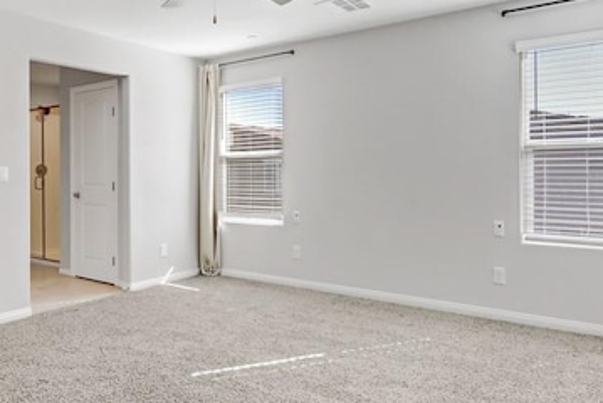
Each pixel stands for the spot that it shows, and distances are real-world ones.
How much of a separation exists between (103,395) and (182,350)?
0.79 meters

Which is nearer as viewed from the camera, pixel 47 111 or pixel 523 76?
pixel 523 76

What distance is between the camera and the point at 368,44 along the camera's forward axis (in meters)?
4.89

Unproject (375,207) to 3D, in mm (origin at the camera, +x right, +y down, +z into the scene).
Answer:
(661, 45, 4934)

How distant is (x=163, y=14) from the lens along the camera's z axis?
4212 mm

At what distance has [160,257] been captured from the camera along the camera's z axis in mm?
5578

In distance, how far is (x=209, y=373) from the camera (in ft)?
10.3

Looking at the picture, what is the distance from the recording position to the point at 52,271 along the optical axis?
6.26 metres

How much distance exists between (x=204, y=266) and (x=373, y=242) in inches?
81.3

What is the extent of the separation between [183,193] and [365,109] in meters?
2.24

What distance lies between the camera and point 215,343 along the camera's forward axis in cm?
370

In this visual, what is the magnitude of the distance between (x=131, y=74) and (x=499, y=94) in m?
3.39

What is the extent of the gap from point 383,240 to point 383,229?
107 millimetres

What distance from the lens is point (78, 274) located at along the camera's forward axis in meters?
5.81

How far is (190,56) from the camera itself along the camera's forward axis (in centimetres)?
579

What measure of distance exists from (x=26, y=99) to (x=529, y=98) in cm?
402

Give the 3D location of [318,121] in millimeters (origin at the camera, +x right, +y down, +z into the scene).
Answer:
(152, -794, 5238)

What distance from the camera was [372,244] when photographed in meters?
4.98

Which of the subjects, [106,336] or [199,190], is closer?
[106,336]

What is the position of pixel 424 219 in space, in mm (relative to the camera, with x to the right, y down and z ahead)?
(1039, 143, 4676)

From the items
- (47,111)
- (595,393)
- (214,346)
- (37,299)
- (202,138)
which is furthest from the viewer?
(47,111)

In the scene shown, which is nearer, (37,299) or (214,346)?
(214,346)

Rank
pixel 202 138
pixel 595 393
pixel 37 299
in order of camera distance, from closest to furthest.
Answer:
pixel 595 393, pixel 37 299, pixel 202 138
